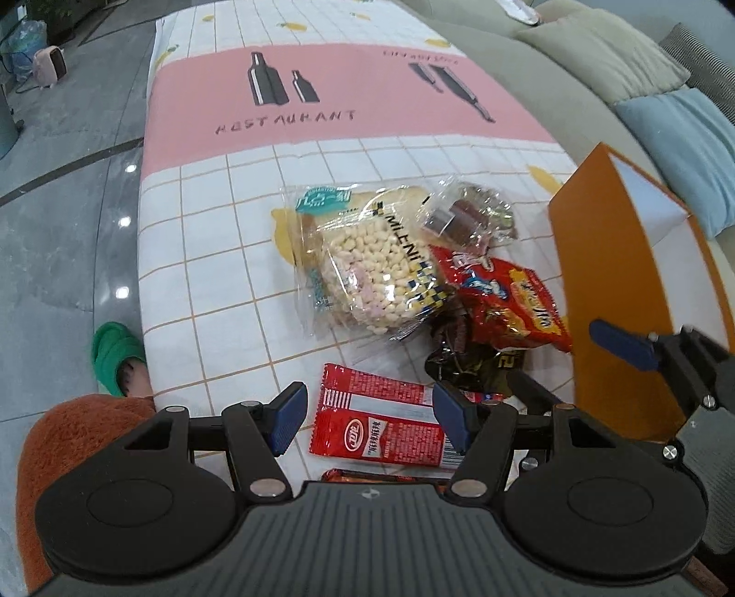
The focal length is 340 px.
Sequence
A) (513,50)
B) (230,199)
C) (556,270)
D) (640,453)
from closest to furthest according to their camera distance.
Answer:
1. (640,453)
2. (230,199)
3. (556,270)
4. (513,50)

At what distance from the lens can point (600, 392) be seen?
231mm

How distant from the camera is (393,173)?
32.7cm

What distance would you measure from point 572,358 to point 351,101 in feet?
1.258

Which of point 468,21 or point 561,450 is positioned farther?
point 468,21

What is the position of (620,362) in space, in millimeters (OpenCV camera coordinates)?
(199, 44, 216)

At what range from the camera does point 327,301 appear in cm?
22.9

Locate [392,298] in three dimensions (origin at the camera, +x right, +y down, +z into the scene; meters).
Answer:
(0.014, -0.005, 0.212)

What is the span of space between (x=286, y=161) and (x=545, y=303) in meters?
0.266

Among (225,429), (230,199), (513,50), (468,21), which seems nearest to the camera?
(225,429)

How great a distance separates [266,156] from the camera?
0.995 ft

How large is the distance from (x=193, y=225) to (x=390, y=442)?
0.753 feet

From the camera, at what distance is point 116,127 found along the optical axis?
0.798m

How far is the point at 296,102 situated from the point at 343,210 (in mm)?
218

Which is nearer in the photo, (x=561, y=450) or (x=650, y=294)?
(x=561, y=450)

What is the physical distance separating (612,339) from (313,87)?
429 millimetres

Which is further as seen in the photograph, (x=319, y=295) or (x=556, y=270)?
(x=556, y=270)

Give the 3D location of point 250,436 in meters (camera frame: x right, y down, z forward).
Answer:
(-0.030, 0.033, 0.080)

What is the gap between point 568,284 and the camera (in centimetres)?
30.6

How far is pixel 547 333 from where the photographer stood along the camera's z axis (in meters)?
0.220

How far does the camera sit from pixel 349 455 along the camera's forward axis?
0.202 metres

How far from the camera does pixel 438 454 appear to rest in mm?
211

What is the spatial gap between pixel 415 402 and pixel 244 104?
1.212ft
